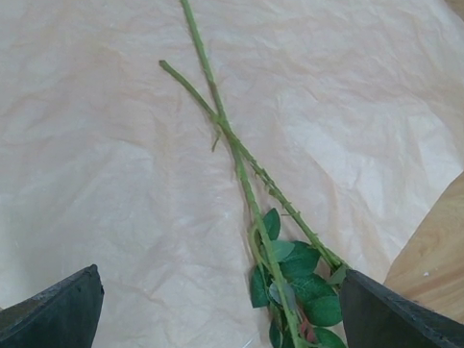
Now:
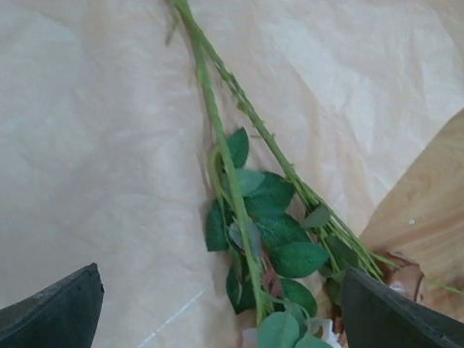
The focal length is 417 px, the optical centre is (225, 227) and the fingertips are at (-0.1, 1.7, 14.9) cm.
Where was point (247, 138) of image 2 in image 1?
[278, 216]
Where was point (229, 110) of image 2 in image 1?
[262, 195]
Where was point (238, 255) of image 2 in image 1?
[278, 309]
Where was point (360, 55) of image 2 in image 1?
[365, 142]
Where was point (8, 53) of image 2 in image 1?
[104, 171]
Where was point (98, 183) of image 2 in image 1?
[167, 258]
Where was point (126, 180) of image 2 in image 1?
[187, 255]
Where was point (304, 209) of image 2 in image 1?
[329, 269]
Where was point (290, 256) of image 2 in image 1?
[320, 308]
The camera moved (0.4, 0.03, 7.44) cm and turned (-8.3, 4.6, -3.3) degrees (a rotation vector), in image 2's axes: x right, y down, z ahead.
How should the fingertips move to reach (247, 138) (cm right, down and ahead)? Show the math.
In image 1: (278, 216)
Lens distortion: small
Corrected for the turn = (278, 216) rotated by (8.3, -4.6, 3.3) degrees = (247, 157)
Parallax in y = 157 - 138 = 19 px
Pixels from centre = 157 - 227 = -70 px
Depth = (focal length · move down - pixels from centre · move ahead) / parallax = (417 · 0.03 - (-70) · 7.44) / 19 = (12.51 - (-520.8)) / 19 = 533.31 / 19 = 28.1 cm
Right of the camera = (x - centre x) · depth / focal length = (247 - 225) · 28.1 / 417 = 1.5 cm
Down from the camera = (y - centre y) · depth / focal length = (138 - 227) · 28.1 / 417 = -6.0 cm
From the fingertips = (right, down, depth) - fingertips = (1.5, -6.0, 28.1) - (-0.1, 1.7, 14.9) = (1.6, -7.7, 13.2) cm
Would the fingertips close on that exact spot? no
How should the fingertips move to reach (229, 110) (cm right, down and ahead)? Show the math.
In image 1: (262, 195)
Lens distortion: small
Corrected for the turn = (262, 195) rotated by (8.3, -4.6, 3.3) degrees = (232, 135)
Parallax in y = 135 - 110 = 25 px
Pixels from centre = 135 - 227 = -92 px
Depth = (focal length · move down - pixels from centre · move ahead) / parallax = (417 · 0.03 - (-92) · 7.44) / 25 = (12.51 - (-684.48)) / 25 = 696.99 / 25 = 27.9 cm
Right of the camera = (x - centre x) · depth / focal length = (229 - 225) · 27.9 / 417 = 0.3 cm
Down from the camera = (y - centre y) · depth / focal length = (110 - 227) · 27.9 / 417 = -7.8 cm
From the fingertips = (right, down, depth) - fingertips = (0.3, -7.8, 27.9) - (-0.1, 1.7, 14.9) = (0.4, -9.5, 13.0) cm
Would the fingertips close on that exact spot? no
